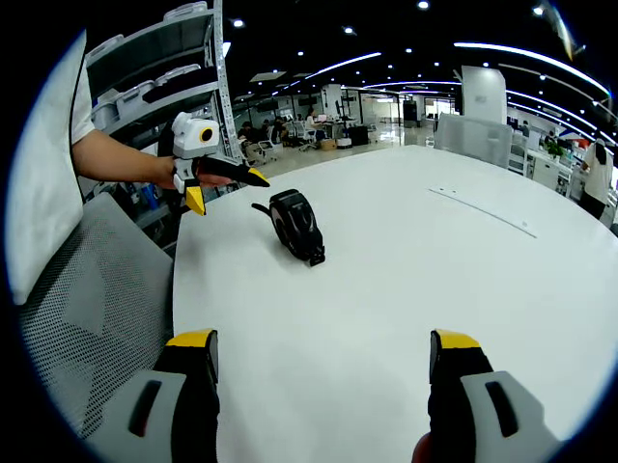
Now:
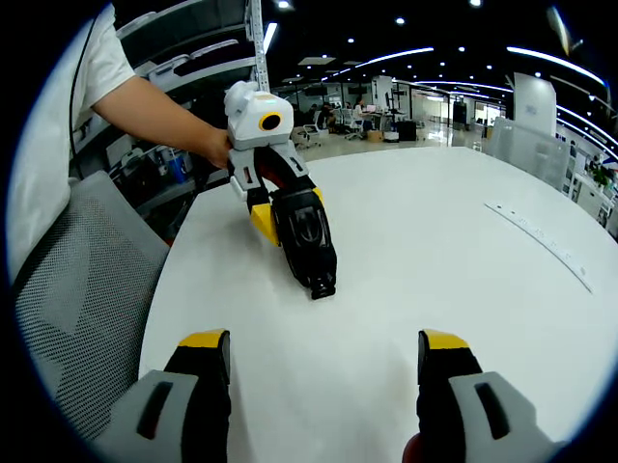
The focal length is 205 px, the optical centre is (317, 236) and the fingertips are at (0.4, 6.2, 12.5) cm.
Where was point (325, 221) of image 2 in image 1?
[311, 212]
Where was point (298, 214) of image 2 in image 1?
[296, 207]
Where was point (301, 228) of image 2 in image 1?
[298, 217]
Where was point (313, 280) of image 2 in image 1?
[309, 253]
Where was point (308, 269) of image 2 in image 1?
[304, 247]
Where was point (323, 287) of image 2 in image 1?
[316, 255]
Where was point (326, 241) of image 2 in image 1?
[314, 226]
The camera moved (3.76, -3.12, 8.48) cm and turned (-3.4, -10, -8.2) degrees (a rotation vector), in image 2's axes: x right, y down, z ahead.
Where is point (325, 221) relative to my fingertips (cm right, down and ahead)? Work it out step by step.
Match in image 1: (311, 212)
Lens distortion: small
Corrected for the turn = (311, 212) rotated by (3.4, 10, 8.2) degrees = (351, 201)
Disparity in x = 351 − 325 = 26 px
Pixels from centre = 351 − 317 = 34 px
Depth = (focal length × move right − pixels from centre × move ahead) ÷ disparity = (205 × 3.76 − 34 × 8.48) ÷ 26 = (770.8 − 288.32) ÷ 26 = 482.48 ÷ 26 = 18.6 cm
Right of the camera = (x − centre x) × depth ÷ focal length = (325 − 317) × 18.6 ÷ 205 = 0.7 cm
Down from the camera = (y − centre y) × depth ÷ focal length = (221 − 236) × 18.6 ÷ 205 = -1.4 cm
Offset = (right, down, depth) − fingertips = (0.7, -1.4, 18.6) − (0.4, 6.2, 12.5) = (0.3, -7.6, 6.1) cm
Between the fingers? no
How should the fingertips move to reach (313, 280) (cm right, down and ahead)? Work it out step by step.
Match in image 1: (309, 253)
Lens distortion: small
Corrected for the turn = (309, 253) rotated by (3.4, 10, 8.2) degrees = (343, 242)
Disparity in y = 242 − 280 = -38 px
Pixels from centre = 242 − 236 = 6 px
Depth = (focal length × move down − pixels from centre × move ahead) ÷ disparity = (205 × (-3.12) − 6 × 8.48) ÷ (-38) = (-639.6 − 50.88) ÷ (-38) = -690.48 ÷ (-38) = 18.2 cm
Right of the camera = (x − centre x) × depth ÷ focal length = (313 − 317) × 18.2 ÷ 205 = -0.4 cm
Down from the camera = (y − centre y) × depth ÷ focal length = (280 − 236) × 18.2 ÷ 205 = 3.9 cm
Offset = (right, down, depth) − fingertips = (-0.4, 3.9, 18.2) − (0.4, 6.2, 12.5) = (-0.8, -2.3, 5.7) cm
Between the fingers? no
